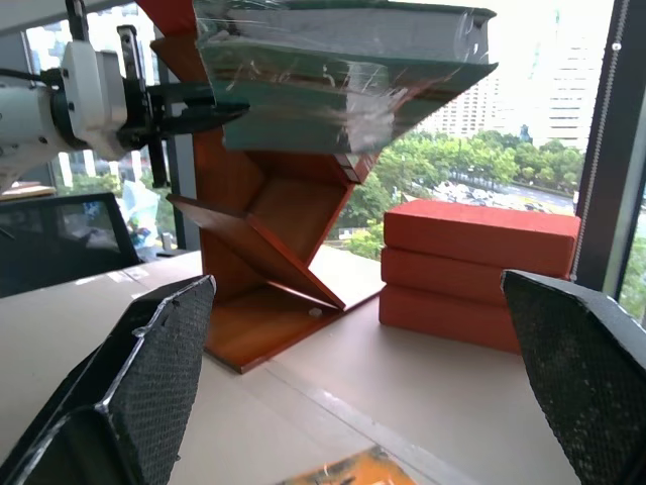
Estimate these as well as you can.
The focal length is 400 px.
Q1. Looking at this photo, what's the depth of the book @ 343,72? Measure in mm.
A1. 253 mm

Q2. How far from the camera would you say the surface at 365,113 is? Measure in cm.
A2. 31.7 cm

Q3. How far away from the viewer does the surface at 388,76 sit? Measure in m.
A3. 0.257 m

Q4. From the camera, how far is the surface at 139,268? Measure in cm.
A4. 81.7 cm

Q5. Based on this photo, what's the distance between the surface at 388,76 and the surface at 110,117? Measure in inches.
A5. 7.4 in

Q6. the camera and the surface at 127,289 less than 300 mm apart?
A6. no

